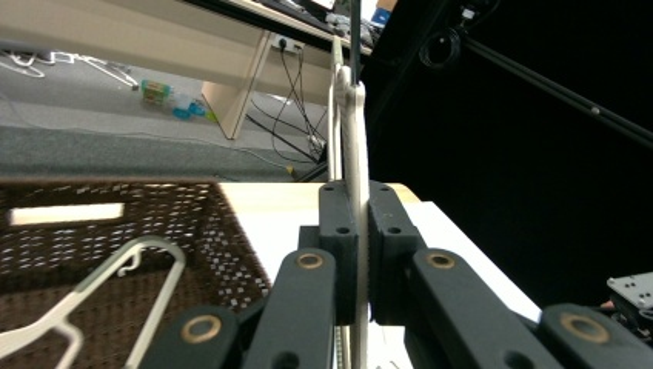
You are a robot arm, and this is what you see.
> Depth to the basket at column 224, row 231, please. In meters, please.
It's roughly 0.34 m from the lens.
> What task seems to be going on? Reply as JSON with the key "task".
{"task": "moving clothes hangers"}
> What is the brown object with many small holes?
It is a woven-look basket.
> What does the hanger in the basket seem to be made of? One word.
Plastic
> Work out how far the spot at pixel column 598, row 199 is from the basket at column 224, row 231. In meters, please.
Somewhere around 1.18 m.
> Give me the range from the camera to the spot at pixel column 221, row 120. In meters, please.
The camera is 1.94 m from the spot at pixel column 221, row 120.
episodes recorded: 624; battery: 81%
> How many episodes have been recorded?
624 episodes
